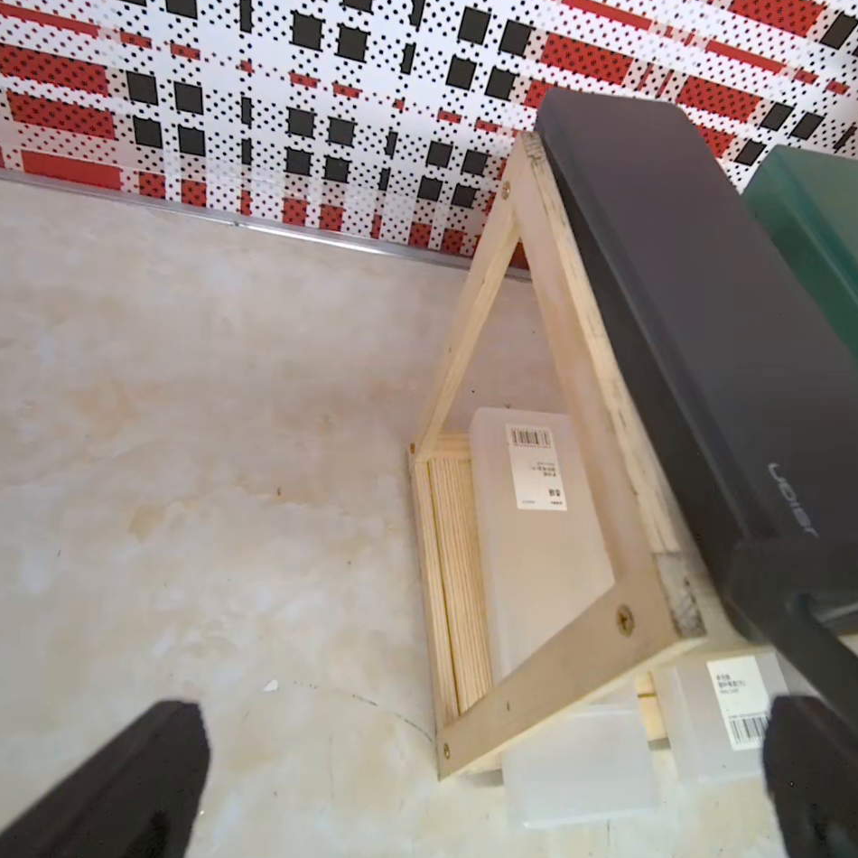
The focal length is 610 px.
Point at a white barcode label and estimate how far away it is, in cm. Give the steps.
Location: (536, 471)
Opposite edges: (529, 427), (542, 510)
Apparent size = sqrt((542 - 529)**2 + (510 - 427)**2) = 84 px
Physical size ~ 5.0 cm
Distance from the camera = focal length * physical size / apparent size = 610 * 5.0 / 84 = 36.3 cm
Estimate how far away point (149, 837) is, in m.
0.09
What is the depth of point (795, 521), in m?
0.15
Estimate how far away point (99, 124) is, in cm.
45.4
